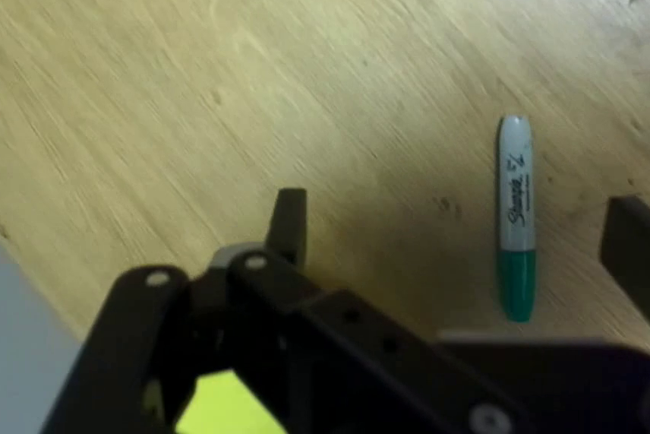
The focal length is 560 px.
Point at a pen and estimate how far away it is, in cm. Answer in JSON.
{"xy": [515, 144], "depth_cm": 33.7}
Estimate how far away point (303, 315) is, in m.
0.091
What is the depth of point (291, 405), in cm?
10.2
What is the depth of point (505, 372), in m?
0.088
